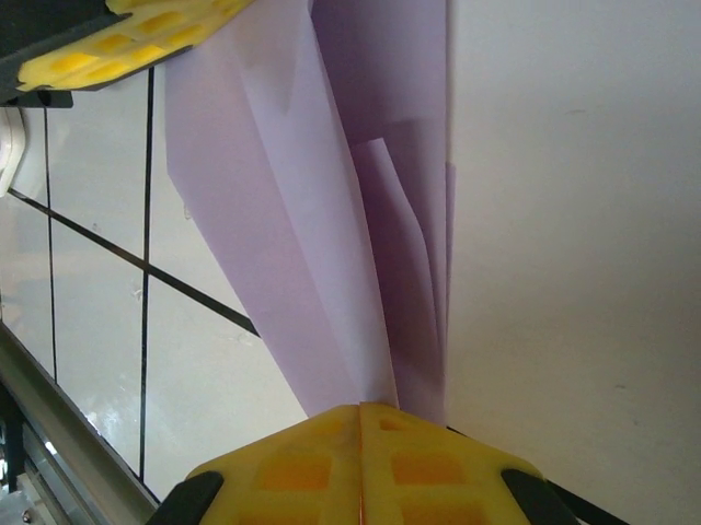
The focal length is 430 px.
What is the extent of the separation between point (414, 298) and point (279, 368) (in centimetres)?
5.1

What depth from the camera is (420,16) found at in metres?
0.083

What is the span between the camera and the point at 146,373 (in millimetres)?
174

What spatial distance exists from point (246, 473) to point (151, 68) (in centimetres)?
13.6

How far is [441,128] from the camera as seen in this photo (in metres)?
0.083

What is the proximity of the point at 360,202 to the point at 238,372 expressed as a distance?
0.241ft

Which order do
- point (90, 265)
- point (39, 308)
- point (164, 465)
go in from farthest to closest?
point (39, 308) → point (90, 265) → point (164, 465)

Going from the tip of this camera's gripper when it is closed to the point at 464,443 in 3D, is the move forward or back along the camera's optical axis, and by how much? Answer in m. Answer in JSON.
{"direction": "back", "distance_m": 0.022}

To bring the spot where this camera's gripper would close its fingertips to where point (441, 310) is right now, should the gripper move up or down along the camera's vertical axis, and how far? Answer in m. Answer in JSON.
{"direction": "up", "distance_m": 0.026}

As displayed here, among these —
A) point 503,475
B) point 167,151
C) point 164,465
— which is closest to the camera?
point 503,475

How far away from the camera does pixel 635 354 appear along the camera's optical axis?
0.068m

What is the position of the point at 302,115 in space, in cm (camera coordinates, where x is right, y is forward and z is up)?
(-1.1, 9.8, 3.5)

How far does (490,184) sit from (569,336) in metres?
0.030

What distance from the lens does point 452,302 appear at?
3.39 inches

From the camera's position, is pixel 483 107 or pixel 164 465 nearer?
pixel 483 107

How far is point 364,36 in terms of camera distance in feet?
0.296

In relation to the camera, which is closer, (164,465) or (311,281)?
(311,281)

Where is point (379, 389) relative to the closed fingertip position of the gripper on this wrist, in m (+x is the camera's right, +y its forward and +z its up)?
(0.004, 0.000, 0.008)

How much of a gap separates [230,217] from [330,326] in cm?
4.7

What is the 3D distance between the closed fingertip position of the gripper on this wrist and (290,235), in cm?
4.8

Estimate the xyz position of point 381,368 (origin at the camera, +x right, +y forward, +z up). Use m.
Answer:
(0.007, 0.093, -0.022)

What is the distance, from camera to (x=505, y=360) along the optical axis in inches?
3.18

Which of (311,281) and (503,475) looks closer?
(503,475)

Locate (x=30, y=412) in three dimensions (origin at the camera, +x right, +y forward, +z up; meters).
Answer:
(-0.217, 0.291, -0.099)

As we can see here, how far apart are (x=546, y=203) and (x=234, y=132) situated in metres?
0.083

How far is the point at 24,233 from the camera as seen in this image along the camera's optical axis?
0.819 ft

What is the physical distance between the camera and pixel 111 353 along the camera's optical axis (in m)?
0.193
